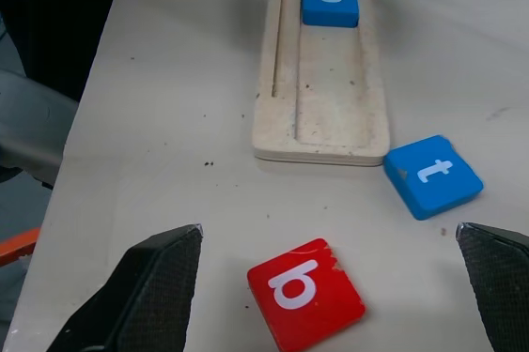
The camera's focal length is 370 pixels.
Q: Sweeping your eyes across this photo in one direction, from which side, left or right, should you start so that the blue block near (434, 180) is seen before the red block near (309, 300)?
A: right
Q: Which side of the red block near (309, 300), right or left from the camera's view, can a gripper come in from sideways with no risk of bumping the blue block near (434, 180)?
A: left
Q: Measuring in pixels up from the bottom edge of the photo, is the red block near (309, 300) at a lesser height than the blue block near (434, 180)?
A: yes
